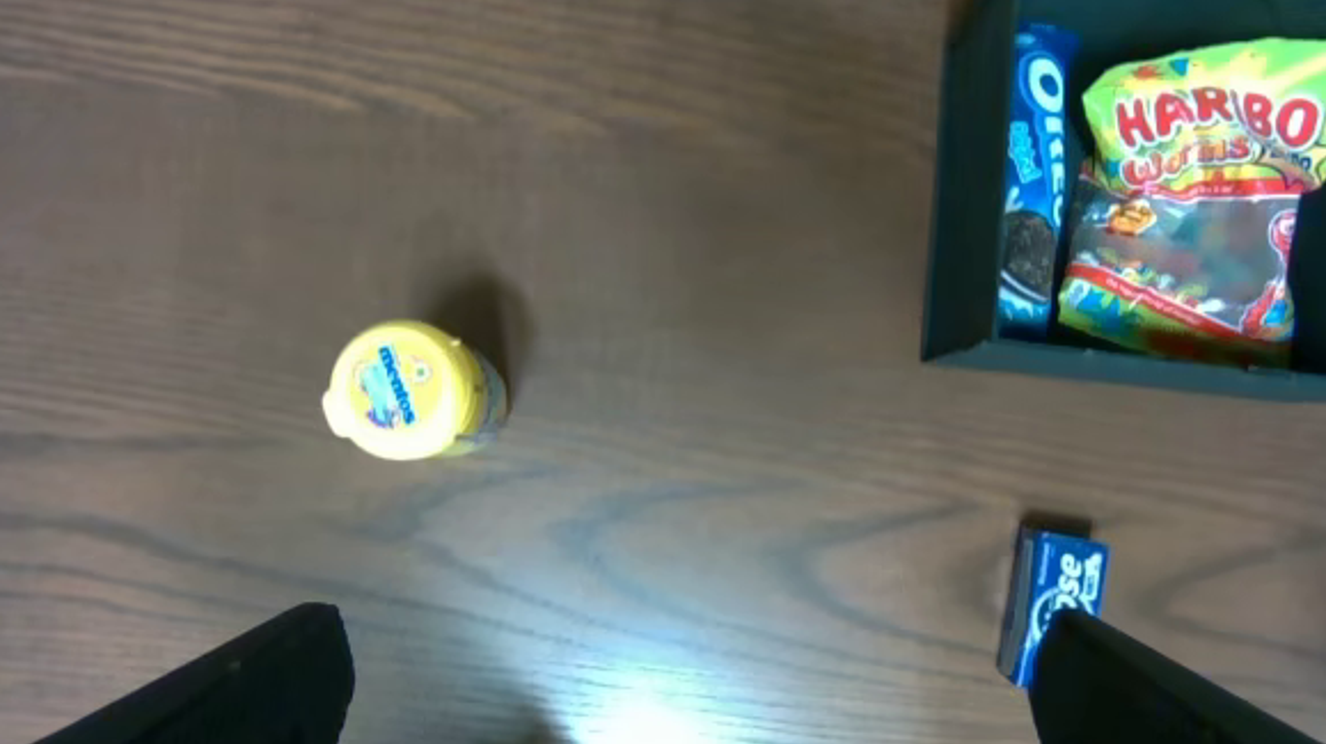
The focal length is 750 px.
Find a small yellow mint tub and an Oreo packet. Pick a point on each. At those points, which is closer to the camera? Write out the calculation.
Small yellow mint tub: pixel (417, 392), depth ≈ 29.4 cm
Oreo packet: pixel (1038, 184), depth ≈ 35.7 cm
Depths: 29.4 < 35.7
Answer: small yellow mint tub
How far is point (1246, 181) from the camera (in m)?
0.354
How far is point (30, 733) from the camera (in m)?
0.366
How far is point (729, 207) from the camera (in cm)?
39.9
